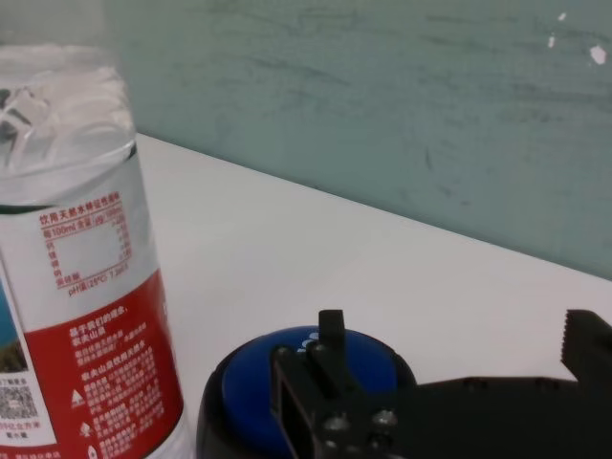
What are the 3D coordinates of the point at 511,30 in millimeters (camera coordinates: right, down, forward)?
(112, -118, 333)

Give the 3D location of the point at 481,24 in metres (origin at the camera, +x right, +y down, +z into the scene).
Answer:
(0.099, -0.126, 0.346)

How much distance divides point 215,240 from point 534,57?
0.773ft

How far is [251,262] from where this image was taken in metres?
0.378

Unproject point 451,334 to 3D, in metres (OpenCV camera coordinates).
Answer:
(0.069, 0.049, 0.293)

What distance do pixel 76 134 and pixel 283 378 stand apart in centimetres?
7.6

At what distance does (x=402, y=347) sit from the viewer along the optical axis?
0.936ft

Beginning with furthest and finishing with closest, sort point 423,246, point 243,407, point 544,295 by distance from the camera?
1. point 423,246
2. point 544,295
3. point 243,407

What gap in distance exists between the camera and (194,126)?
2.042ft

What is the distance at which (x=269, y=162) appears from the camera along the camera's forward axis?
21.41 inches

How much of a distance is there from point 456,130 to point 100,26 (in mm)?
514

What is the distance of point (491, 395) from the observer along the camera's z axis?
0.117 metres

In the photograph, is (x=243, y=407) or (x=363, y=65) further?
(x=363, y=65)

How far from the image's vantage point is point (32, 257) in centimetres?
13.8

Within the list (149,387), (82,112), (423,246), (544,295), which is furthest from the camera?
(423,246)

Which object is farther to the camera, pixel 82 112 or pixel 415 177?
pixel 415 177

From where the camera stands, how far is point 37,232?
13.6cm

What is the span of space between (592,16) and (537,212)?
0.114 m

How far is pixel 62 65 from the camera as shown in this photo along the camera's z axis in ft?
0.442

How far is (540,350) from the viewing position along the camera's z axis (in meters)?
0.278

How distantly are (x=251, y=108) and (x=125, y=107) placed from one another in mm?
393

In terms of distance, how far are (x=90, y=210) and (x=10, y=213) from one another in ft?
0.058

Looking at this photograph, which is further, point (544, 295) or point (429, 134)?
point (429, 134)
